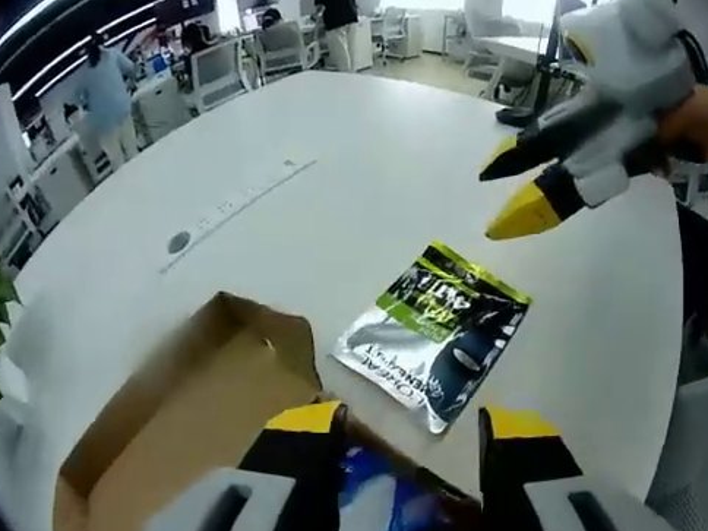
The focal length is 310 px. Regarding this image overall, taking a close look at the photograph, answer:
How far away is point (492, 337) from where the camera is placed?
243 mm

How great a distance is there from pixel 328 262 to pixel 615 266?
1.105ft

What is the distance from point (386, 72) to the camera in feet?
10.238

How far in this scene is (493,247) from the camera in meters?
0.312

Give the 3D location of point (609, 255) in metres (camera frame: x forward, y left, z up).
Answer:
(0.279, -0.305, 0.013)

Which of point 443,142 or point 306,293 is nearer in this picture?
point 306,293

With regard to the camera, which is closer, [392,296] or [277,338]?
[277,338]

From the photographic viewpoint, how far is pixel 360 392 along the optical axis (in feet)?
0.764

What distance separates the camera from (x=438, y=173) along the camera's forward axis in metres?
0.414

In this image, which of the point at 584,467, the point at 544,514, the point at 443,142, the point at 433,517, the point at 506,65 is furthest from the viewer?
the point at 506,65

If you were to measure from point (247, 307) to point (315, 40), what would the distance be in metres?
3.391

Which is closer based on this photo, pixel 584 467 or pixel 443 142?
pixel 584 467

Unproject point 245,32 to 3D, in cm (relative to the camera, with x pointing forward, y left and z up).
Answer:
(229.6, 122.5, 226.4)

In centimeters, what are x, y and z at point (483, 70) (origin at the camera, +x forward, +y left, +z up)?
(183.9, -90.3, 148.6)

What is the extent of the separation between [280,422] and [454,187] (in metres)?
0.372

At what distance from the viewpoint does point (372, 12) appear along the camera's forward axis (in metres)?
3.250

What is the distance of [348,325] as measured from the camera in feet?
0.902

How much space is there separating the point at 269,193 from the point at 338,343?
0.262 meters

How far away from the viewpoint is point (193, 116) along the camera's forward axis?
2.119 meters

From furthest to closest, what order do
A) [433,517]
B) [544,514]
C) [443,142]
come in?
1. [443,142]
2. [433,517]
3. [544,514]

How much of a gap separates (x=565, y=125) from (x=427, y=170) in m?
0.261

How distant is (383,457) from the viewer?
15.0cm

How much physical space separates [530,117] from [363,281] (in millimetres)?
505
